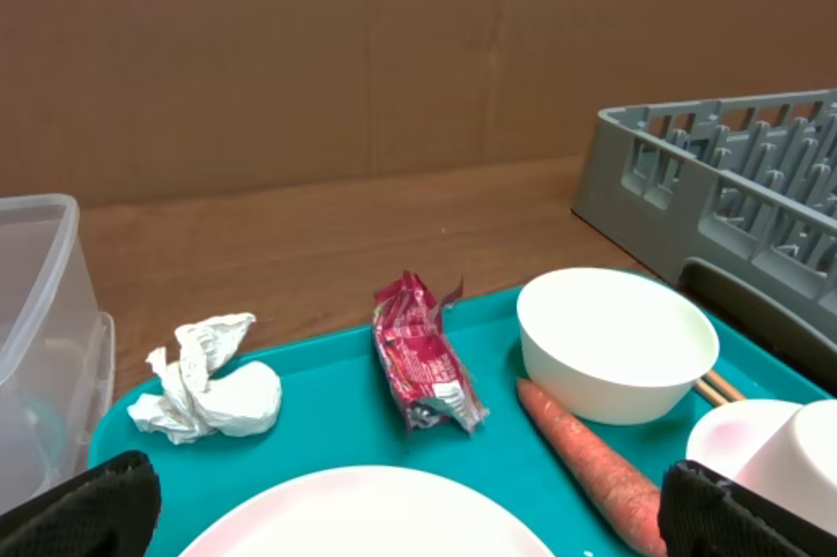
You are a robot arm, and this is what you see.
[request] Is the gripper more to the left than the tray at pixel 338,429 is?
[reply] nope
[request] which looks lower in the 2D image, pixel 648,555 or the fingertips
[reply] Pixel 648,555 is lower in the 2D image.
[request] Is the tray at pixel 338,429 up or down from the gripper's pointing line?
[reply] To aim directly at the tray at pixel 338,429, the end effector must shift, in its own frame, down.
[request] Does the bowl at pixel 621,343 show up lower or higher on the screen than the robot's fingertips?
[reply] The bowl at pixel 621,343 is higher in the frame.
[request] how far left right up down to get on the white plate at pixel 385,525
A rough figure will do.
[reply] It needs 1 cm to the left and 14 cm down.
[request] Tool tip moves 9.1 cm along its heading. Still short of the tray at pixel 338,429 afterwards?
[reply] yep
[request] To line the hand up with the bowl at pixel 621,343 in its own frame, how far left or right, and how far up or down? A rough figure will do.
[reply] The in-plane displacement from the gripper axis to the bowl at pixel 621,343 amounts to 14 cm to the right and 11 cm down.
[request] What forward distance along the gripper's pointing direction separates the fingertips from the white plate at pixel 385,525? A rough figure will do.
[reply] Estimated 11 cm.
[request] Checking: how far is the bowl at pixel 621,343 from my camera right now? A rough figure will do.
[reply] Its depth is about 35 cm.
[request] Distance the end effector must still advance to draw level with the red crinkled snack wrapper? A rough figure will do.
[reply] 20 cm forward.
